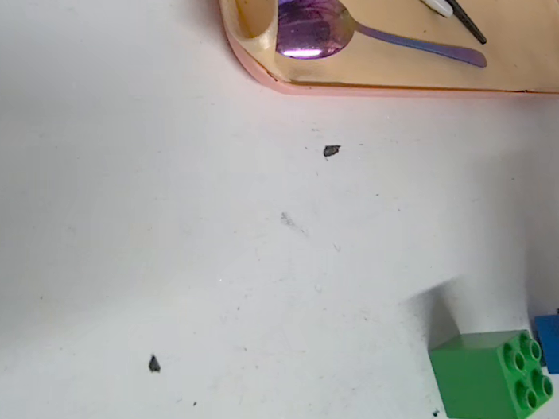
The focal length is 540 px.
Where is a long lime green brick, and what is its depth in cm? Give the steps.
Pixel: (492, 382)
Edges: (440, 393), (542, 363)
Apparent span = sqrt((542 - 440)^2 + (393 - 363)^2) = 106 px
Physical span: about 5.0 cm
Depth = focal length * physical span / apparent span = 540 * 5.0 / 106 = 25.5 cm
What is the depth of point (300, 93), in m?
0.268
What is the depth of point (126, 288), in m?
0.199
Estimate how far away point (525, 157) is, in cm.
39.3
